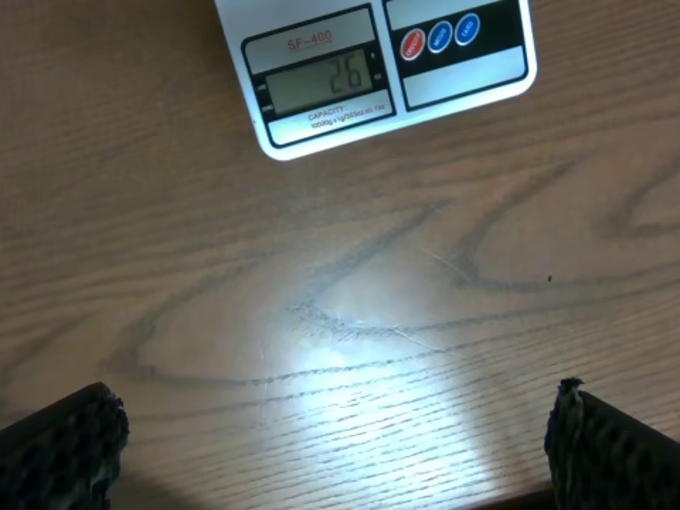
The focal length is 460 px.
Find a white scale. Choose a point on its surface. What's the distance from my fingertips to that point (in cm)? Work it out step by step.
Where the fingertips would meet: at (336, 418), depth ≈ 9.5 cm
White scale: at (357, 68), depth ≈ 23.4 cm
Ahead = object depth − fingertip depth = 23.4 − 9.5 = 13.9 cm
Right of the fingertips ≈ 1.0 cm
Down from the fingertips ≈ -12.9 cm
Straight-line distance = √(ahead² + right² + down²) = √(13.9² + 1.0² + (-12.9)²) = 19.0 cm
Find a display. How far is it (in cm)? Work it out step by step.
Location: (332, 78)
Edges: (271, 96), (367, 68)
Span in pixels = √((367 − 271)² + (96 − 68)²) = 100 px
Real span ≈ 5.1 cm
Depth = focal length × real span ÷ span in pixels = 460 × 5.1 ÷ 100 = 23.5 cm
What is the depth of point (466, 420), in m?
0.287
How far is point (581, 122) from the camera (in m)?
0.261
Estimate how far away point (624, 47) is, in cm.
25.5
